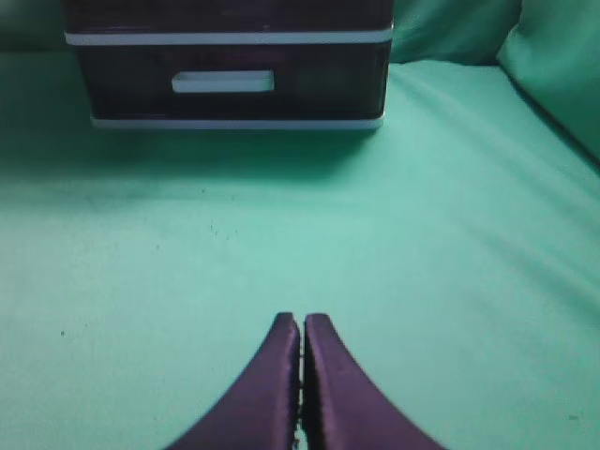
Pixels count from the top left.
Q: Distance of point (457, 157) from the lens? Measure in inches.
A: 17.3 in
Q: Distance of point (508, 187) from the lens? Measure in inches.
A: 15.5 in
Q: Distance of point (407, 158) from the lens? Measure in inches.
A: 17.3 in
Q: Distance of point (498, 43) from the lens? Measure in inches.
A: 25.7 in
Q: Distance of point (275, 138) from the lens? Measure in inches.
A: 19.1 in
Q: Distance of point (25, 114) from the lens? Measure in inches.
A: 22.0 in
